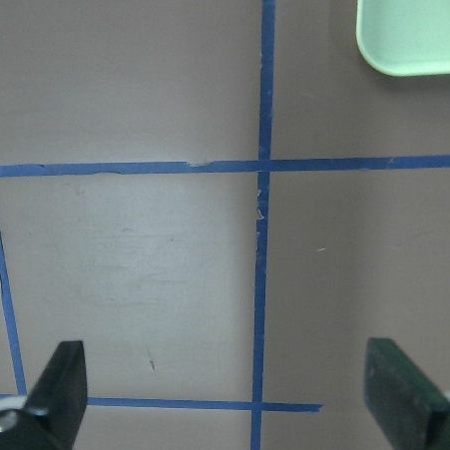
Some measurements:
* **the rectangular mint-green tray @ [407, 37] left/right from fingers:** 14 cm right
* **approach-axis distance from the fingertips to the rectangular mint-green tray:** 21 cm
* **Image vertical correction to aim the gripper at the rectangular mint-green tray:** up
